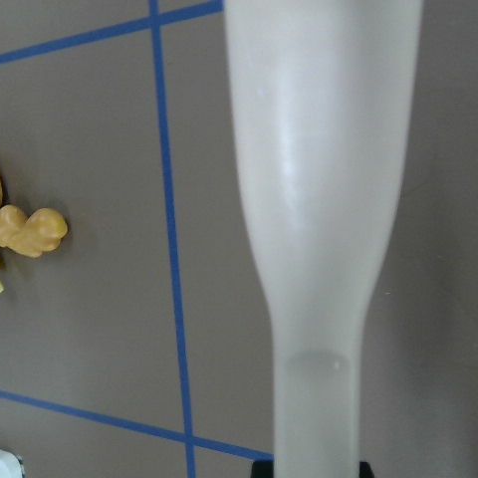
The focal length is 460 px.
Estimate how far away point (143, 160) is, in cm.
43.1
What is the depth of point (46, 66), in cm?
46.5
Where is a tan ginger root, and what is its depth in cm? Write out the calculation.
Pixel: (33, 236)
Edges: (17, 252), (20, 210)
Span in the image = sqrt((20 - 17)^2 + (252 - 210)^2) = 42 px
Physical span ≈ 4.5 cm
Distance = focal length * physical span / span in the image = 460 * 4.5 / 42 = 49.3 cm
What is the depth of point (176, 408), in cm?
46.0
